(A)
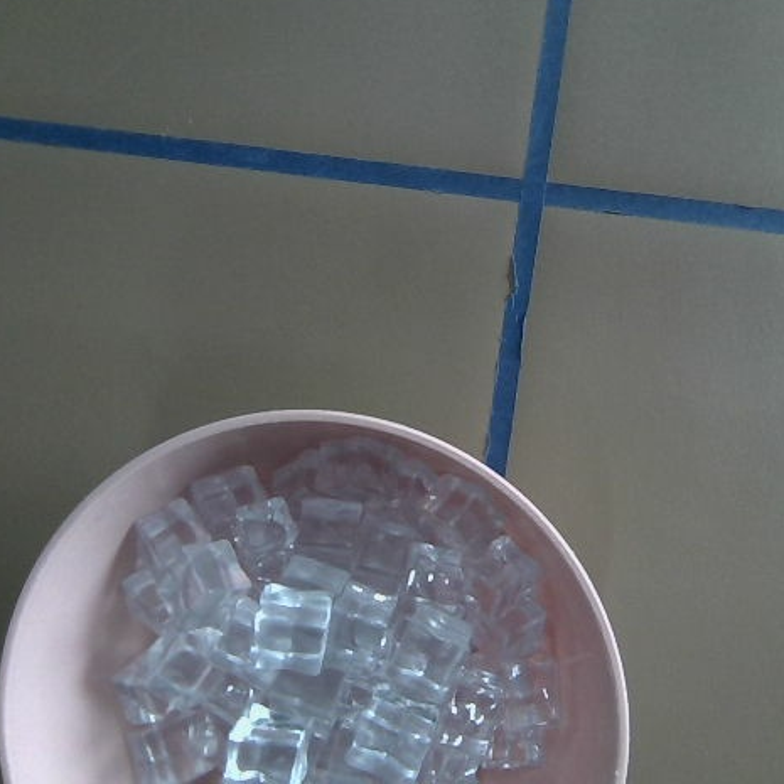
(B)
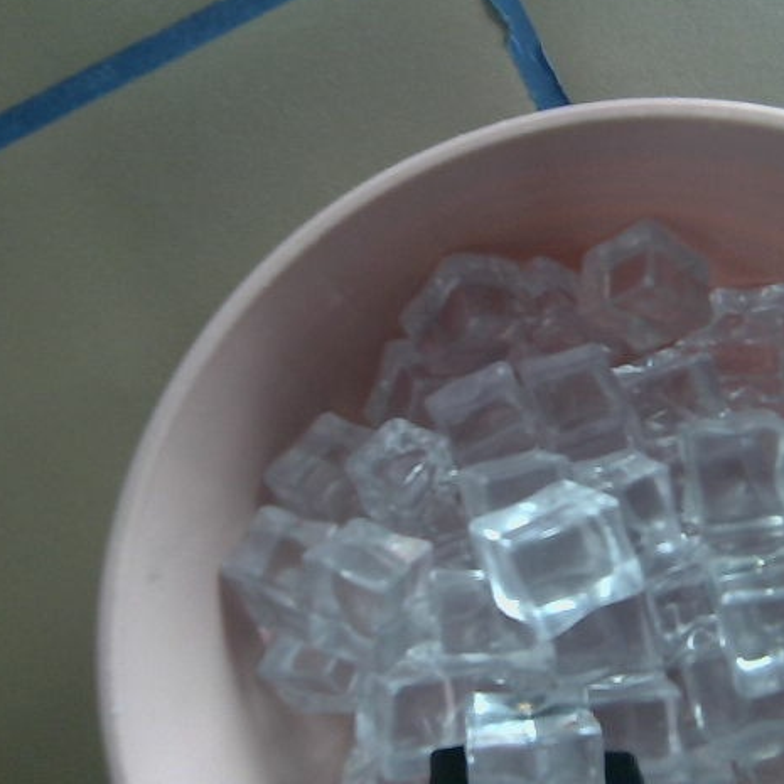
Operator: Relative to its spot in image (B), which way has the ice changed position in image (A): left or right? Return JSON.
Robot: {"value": "left"}
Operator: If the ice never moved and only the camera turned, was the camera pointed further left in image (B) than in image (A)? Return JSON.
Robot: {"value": "yes"}
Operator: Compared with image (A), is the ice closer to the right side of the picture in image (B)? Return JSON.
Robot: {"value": "yes"}
